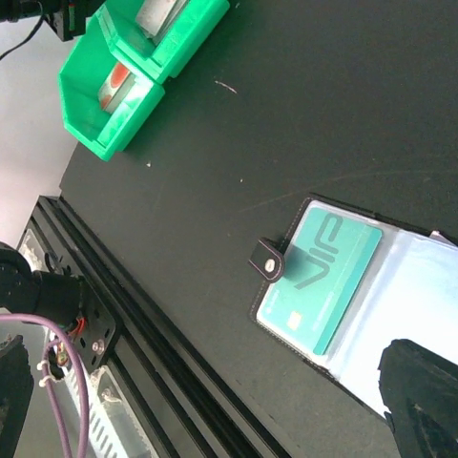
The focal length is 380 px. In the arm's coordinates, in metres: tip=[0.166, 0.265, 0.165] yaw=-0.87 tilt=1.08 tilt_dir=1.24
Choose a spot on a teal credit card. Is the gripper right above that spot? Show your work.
Teal credit card: pixel (330, 250)
Spot straight below the gripper: (410, 374)
Offset right in the picture ≈ -0.030 m
Offset up in the picture ≈ 0.076 m
Picture right, in the arm's axes = (cos(yaw), sin(yaw)) = (cos(-0.87), sin(-0.87)) = (0.645, -0.764)
Picture up, in the arm's axes = (-sin(yaw), cos(yaw)) = (0.764, 0.645)
Move = offset right × picture right + offset up × picture up = -0.030 × (0.645, -0.764) + 0.076 × (0.764, 0.645) = (0.039, 0.072) m
Goal = tip + move = (0.166, 0.265) + (0.039, 0.072) = (0.205, 0.337) m
Length of the move = √(0.039² + 0.072²) = 0.082 m
Lined up (within 0.02 m)? 0.082 ≥ 0.02, so no
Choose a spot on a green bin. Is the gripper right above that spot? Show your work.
Green bin: pixel (106, 134)
Spot straight below the gripper: (410, 374)
Offset right in the picture ≈ -0.275 m
Offset up in the picture ≈ 0.285 m
Picture right, in the arm's axes = (cos(yaw), sin(yaw)) = (cos(-0.87), sin(-0.87)) = (0.645, -0.764)
Picture up, in the arm's axes = (-sin(yaw), cos(yaw)) = (0.764, 0.645)
Move = offset right × picture right + offset up × picture up = -0.275 × (0.645, -0.764) + 0.285 × (0.764, 0.645) = (0.040, 0.394) m
Goal = tip + move = (0.166, 0.265) + (0.040, 0.394) = (0.206, 0.659) m
Length of the move = √(0.040² + 0.394²) = 0.396 m
Lined up (within 0.02 m)? 0.396 ≥ 0.02, so no
